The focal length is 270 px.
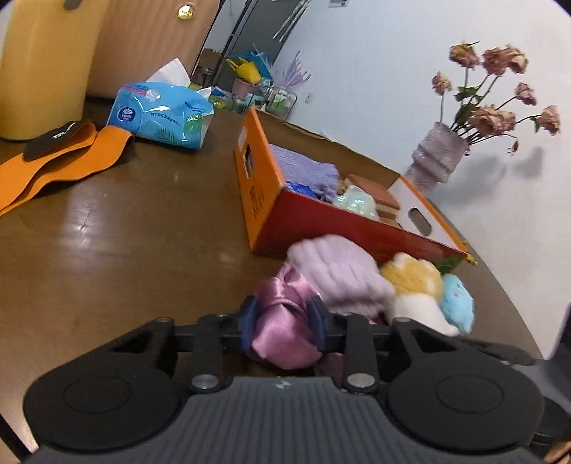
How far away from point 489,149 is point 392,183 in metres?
0.547

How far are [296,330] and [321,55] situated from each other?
2.154 m

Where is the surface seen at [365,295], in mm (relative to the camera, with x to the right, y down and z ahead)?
(64, 45, 201)

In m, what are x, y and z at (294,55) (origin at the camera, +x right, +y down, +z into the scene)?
(0.098, -1.716, 2.075)

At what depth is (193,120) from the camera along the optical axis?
0.961 feet

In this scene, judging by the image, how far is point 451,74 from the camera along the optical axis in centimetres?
79.7

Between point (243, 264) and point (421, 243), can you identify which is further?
point (421, 243)

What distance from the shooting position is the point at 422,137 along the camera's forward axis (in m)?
0.946

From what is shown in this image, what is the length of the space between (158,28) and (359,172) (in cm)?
41.9

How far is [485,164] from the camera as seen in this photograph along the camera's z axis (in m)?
0.687

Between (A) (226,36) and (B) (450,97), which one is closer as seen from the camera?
(B) (450,97)

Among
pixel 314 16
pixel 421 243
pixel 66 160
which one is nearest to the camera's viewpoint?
pixel 66 160

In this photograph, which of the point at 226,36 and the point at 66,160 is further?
the point at 226,36

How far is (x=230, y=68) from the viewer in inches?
91.43

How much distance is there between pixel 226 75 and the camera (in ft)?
8.012

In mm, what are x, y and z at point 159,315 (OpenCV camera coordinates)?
(-79, 49, 150)

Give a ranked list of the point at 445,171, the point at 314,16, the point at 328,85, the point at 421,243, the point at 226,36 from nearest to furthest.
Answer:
the point at 421,243
the point at 445,171
the point at 328,85
the point at 314,16
the point at 226,36

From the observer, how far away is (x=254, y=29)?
2168 mm

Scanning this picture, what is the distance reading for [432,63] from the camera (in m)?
0.878

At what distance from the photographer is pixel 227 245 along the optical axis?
22.8 centimetres

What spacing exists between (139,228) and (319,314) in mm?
159

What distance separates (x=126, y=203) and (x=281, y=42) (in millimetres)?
3000

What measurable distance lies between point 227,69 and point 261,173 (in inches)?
111.63
